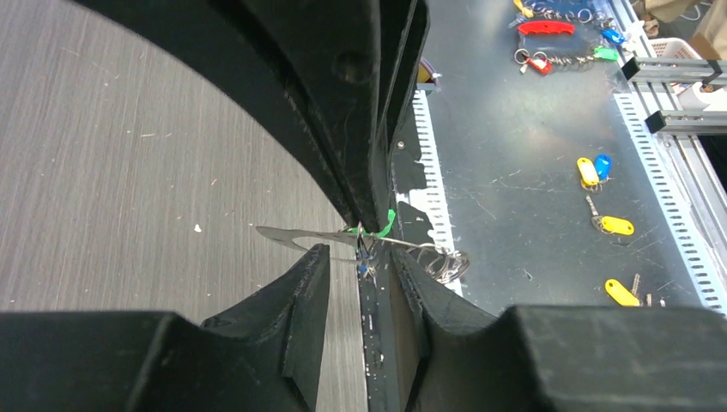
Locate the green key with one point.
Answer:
(390,221)

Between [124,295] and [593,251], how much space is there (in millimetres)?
593

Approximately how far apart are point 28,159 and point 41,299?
18.4cm

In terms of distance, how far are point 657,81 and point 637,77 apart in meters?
0.05

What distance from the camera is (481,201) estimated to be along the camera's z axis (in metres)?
0.52

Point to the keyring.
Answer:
[283,233]

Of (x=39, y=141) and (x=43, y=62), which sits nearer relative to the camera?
(x=39, y=141)

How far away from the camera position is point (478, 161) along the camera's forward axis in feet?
1.78

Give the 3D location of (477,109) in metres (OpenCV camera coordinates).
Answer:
(0.179, -0.152, 0.582)

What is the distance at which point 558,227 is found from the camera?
1.683 ft

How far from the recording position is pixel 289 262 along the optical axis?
1.471 feet

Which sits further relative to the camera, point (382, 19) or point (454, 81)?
point (454, 81)

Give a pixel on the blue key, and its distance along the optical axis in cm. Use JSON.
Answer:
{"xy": [602, 165], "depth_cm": 56.2}

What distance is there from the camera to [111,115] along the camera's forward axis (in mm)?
497

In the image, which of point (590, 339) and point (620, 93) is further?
point (620, 93)

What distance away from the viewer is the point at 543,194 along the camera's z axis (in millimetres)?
532

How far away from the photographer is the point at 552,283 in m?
0.48

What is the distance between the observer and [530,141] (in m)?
0.57

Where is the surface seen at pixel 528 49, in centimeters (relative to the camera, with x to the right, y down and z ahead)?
(28.9, -27.5, 64.6)

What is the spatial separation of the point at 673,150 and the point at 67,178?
888mm
